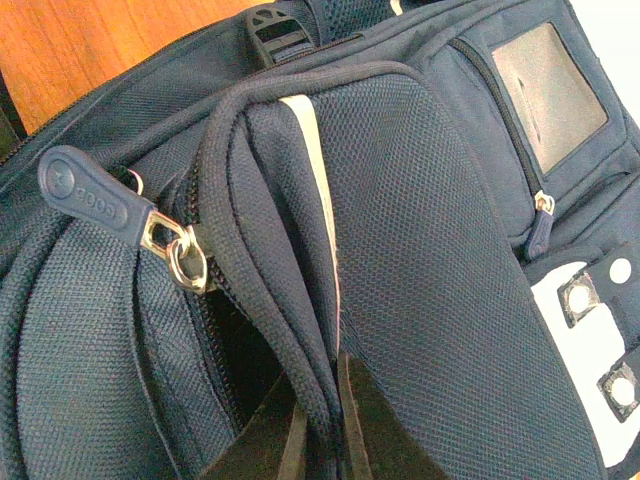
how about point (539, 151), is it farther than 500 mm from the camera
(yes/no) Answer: no
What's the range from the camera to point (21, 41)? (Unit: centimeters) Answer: 18.1 cm
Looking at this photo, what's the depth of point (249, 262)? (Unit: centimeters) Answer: 8.1 cm
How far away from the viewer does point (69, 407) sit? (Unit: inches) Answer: 3.7 in
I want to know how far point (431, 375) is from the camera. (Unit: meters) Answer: 0.118 m
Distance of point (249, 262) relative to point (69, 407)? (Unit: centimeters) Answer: 6.0 cm
